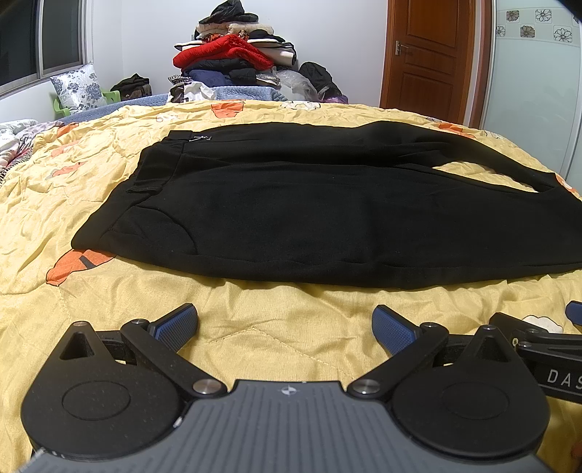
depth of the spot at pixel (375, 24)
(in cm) Somewhere near 172.3 centimetres.
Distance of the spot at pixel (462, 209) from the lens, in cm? About 23.0 centimetres from the camera.
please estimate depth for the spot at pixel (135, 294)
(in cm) It's about 15.0 centimetres away.
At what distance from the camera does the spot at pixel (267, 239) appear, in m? I'd estimate 0.191 metres.
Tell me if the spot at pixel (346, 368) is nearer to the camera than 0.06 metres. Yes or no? no
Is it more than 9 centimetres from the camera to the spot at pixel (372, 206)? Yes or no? yes
